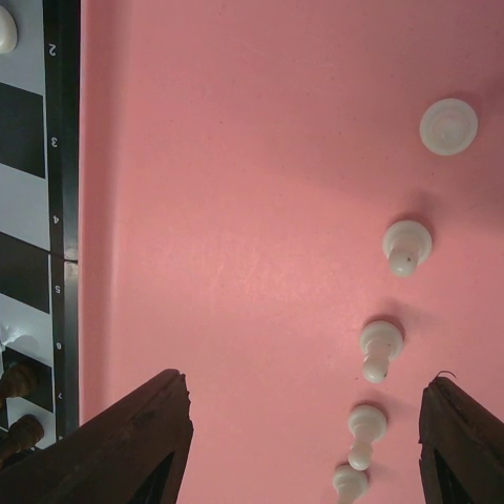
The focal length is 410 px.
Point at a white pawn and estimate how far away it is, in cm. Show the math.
Position in the image: (368, 422)
Opposite edges: (366, 468), (368, 406)
Span in pixels = sqrt((368 - 366)**2 + (468 - 406)**2) = 62 px
Actual span ~ 2.3 cm
Depth = focal length * actual span / span in pixels = 410 * 2.3 / 62 = 15.2 cm
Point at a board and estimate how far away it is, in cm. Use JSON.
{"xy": [24, 89], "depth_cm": 14.6}
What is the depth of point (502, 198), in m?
0.125
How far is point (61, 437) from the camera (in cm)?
21.8
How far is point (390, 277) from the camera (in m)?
0.144
